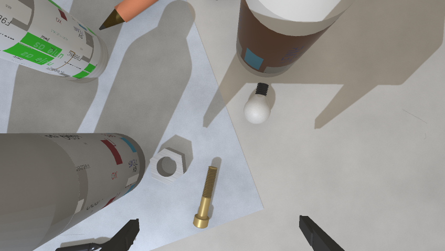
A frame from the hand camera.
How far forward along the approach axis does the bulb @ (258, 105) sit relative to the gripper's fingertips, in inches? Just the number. 2.9
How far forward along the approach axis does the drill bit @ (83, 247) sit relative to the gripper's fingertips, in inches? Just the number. 2.8
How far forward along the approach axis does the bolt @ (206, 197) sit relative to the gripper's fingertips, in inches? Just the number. 2.8
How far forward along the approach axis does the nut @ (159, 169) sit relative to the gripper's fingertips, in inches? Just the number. 3.1
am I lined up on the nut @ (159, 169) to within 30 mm No.
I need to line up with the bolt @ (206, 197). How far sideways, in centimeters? left 1.3
